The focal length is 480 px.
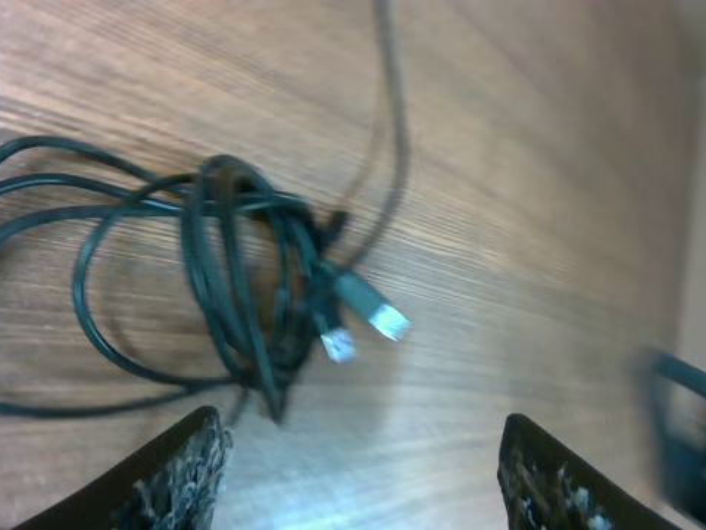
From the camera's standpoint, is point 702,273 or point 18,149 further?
point 702,273

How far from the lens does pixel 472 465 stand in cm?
33.8

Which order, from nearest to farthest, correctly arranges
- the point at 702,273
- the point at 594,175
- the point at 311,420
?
the point at 311,420, the point at 594,175, the point at 702,273

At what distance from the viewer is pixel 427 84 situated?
11.10 inches

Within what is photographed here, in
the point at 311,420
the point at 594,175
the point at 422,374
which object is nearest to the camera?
the point at 311,420

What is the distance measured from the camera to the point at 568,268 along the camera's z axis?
16.76 inches

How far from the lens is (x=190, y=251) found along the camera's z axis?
19.0 centimetres

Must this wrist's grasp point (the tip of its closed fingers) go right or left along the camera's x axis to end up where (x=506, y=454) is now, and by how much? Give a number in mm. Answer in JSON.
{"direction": "right", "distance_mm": 28}

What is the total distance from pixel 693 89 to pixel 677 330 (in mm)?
358

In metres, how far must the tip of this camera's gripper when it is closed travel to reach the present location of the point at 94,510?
0.050

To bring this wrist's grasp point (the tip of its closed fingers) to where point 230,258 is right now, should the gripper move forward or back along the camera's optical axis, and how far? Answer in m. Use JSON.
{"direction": "forward", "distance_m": 0.096}

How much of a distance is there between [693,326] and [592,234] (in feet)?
1.291

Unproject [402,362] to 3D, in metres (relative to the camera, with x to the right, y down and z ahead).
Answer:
(0.029, 0.058, 0.280)

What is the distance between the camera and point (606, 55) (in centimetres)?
45.9

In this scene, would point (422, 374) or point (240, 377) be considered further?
point (422, 374)

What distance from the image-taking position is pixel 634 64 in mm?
513

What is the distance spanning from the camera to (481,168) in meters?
0.325

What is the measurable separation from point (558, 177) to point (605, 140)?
0.368 ft

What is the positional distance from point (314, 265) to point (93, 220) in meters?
0.092

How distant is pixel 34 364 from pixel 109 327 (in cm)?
2.5

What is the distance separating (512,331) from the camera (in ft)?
1.197

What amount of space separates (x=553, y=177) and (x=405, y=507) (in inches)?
11.10

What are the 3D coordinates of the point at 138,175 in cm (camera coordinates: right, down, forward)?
(-7.8, -3.3, 17.7)

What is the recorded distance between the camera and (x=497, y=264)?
34.4 cm

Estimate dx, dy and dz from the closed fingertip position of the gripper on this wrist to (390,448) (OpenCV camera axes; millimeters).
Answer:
(20, 73, 182)

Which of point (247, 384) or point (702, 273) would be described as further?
point (702, 273)

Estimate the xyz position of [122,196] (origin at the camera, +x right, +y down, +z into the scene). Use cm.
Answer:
(-8.2, -2.4, 17.3)
